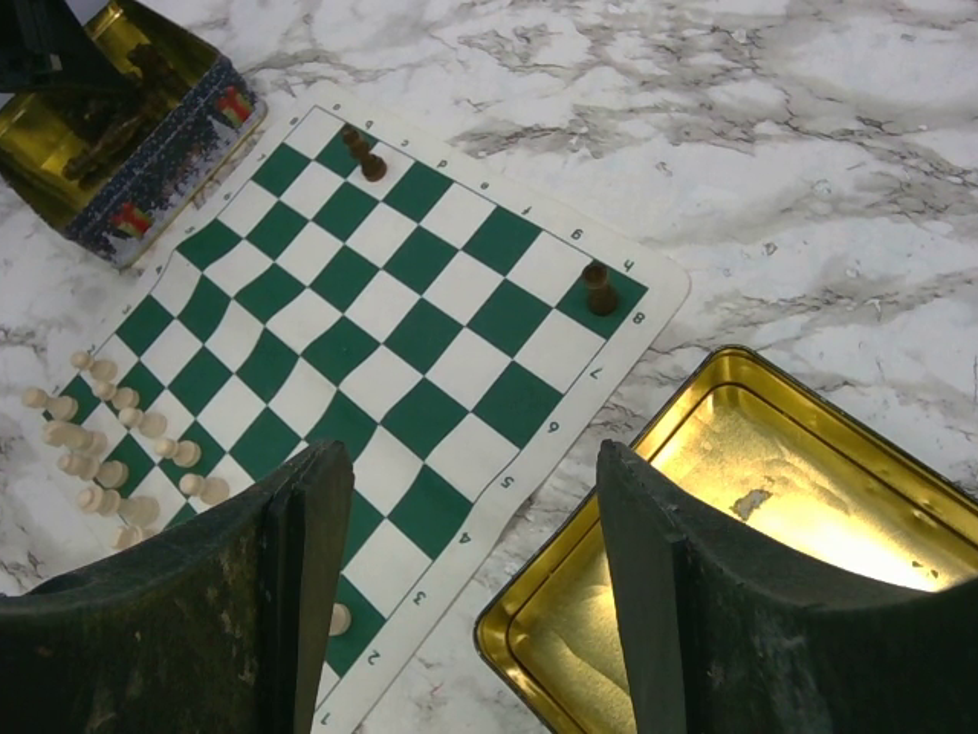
The side offset from the fingertips to the board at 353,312 works out to 8 cm left.
The side offset from the fingertips to the dark brown pawn at 370,164 works out to 8 cm left.
The side offset from the fingertips to the gold tin at 749,439 works out to 13 cm right.
